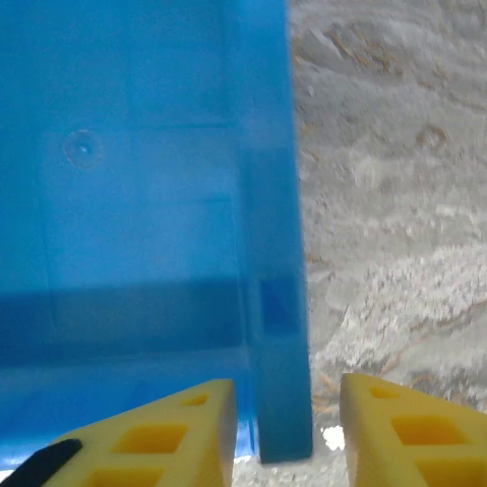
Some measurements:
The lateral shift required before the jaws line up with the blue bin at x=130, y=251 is 2.7 inches left.
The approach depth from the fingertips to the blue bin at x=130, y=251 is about 3.5 inches.
